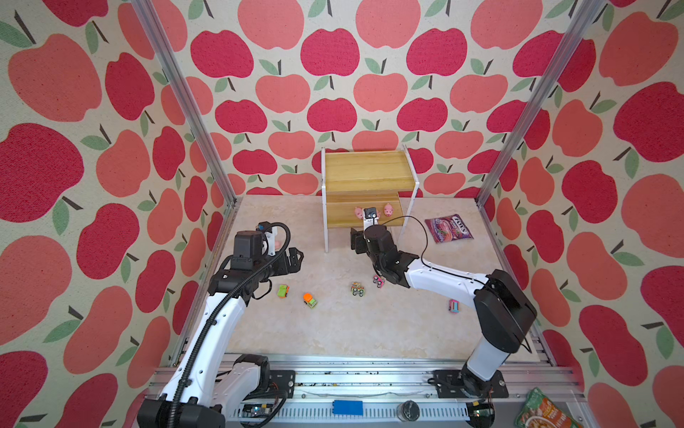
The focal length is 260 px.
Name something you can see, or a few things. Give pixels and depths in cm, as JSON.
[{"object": "green toy car", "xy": [283, 292], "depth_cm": 91.8}, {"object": "aluminium base rail", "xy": [345, 385], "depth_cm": 76.8}, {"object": "green pink toy bus", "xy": [356, 289], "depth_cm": 91.8}, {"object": "orange green toy truck", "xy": [308, 298], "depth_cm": 89.2}, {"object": "purple candy bag", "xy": [452, 227], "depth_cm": 108.9}]
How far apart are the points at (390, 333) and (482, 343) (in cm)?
33.5
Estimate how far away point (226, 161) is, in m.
1.107
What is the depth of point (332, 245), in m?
1.072
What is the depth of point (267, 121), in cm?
98.3
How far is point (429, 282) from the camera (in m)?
0.584
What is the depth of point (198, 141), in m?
0.999
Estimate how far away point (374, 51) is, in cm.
82.8
